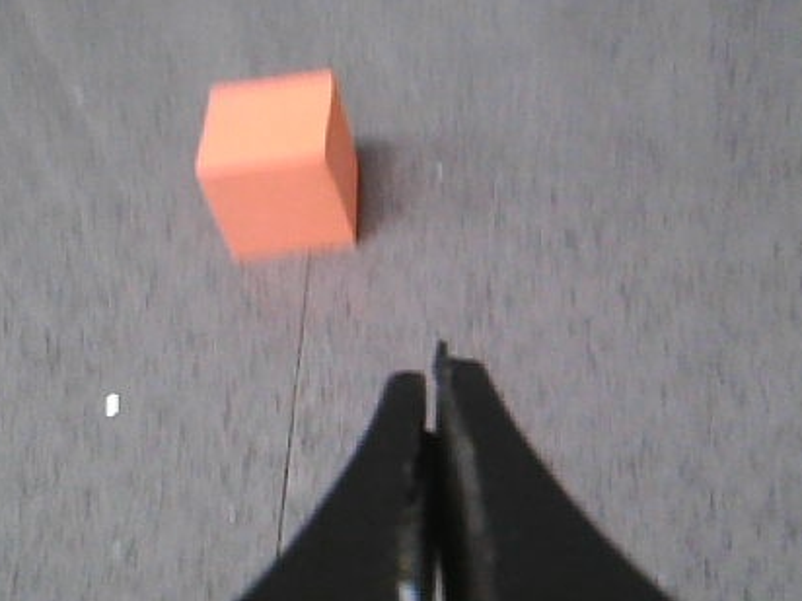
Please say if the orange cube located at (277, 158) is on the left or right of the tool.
Left, that's it.
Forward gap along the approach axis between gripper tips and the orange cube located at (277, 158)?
Still 29.8 centimeters.
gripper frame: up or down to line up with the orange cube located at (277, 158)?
Shift down.
